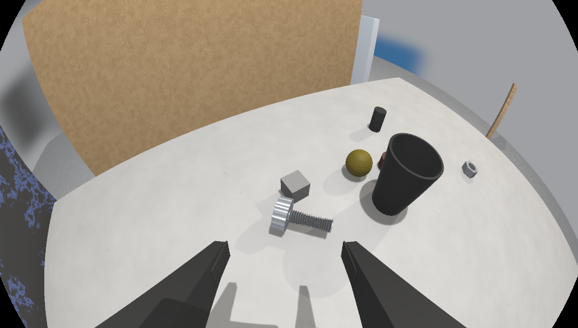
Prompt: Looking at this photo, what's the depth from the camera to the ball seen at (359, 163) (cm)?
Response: Close to 24.6 cm.

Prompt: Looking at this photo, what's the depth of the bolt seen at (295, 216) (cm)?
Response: Close to 20.2 cm.

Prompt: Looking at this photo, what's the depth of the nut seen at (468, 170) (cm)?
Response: Close to 26.5 cm.

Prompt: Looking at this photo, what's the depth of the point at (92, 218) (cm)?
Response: Close to 19.8 cm.

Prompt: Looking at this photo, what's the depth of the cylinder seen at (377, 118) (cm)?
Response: Close to 32.9 cm.

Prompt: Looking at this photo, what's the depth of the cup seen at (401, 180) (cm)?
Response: Close to 17.4 cm.

